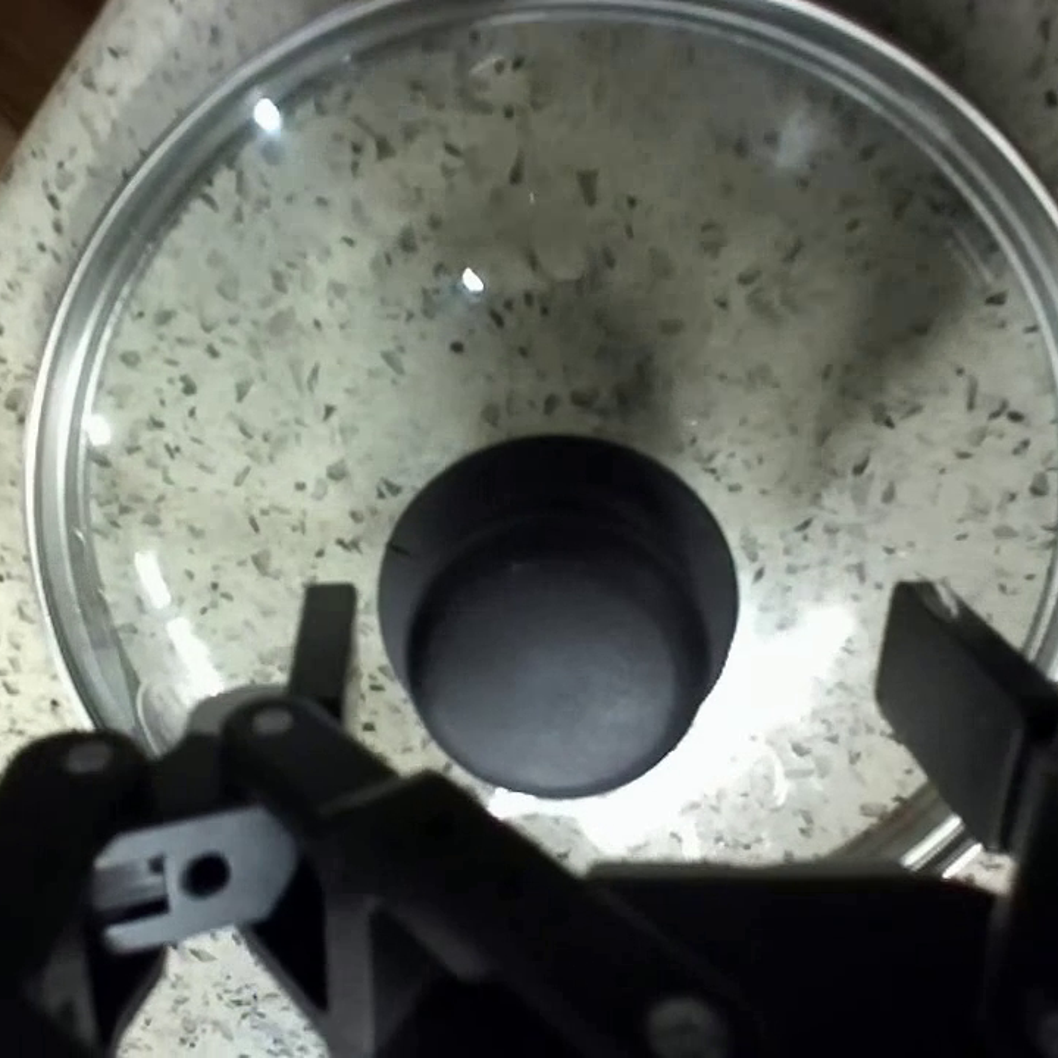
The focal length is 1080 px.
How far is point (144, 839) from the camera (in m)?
0.107
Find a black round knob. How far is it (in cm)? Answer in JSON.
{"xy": [556, 592], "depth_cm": 14.2}
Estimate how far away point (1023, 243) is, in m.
0.175
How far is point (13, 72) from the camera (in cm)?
100.5
